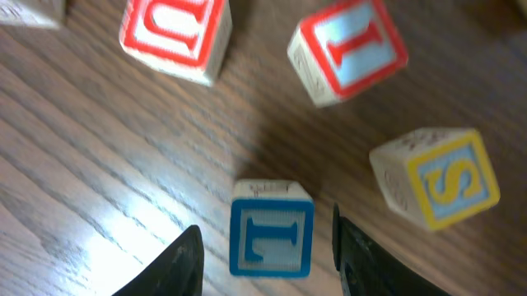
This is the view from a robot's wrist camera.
**Question:** Need the left-right offset of the red-lettered cube at <347, 52> wrt the fingertips. Answer in inches.
**Answer:** Right: 1.2 inches

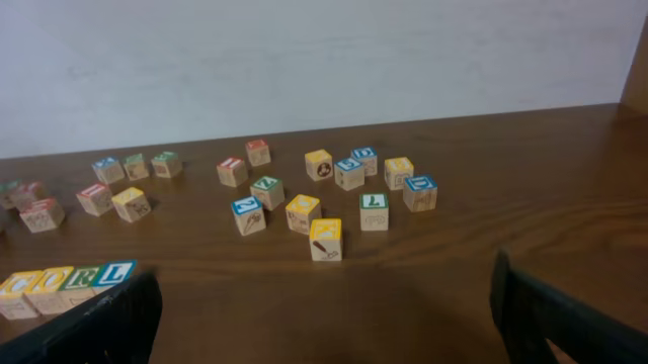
**Question:** Need the left-right offset of the blue-edged cube at <419, 188> wrt the fingertips. Answer in inches.
**Answer:** Right: 4.4 inches

